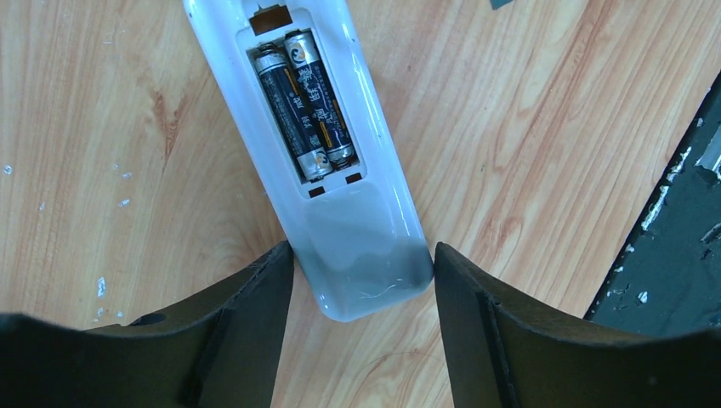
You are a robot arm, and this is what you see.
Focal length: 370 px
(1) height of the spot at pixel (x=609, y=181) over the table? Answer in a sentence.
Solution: Its height is 0.0cm.
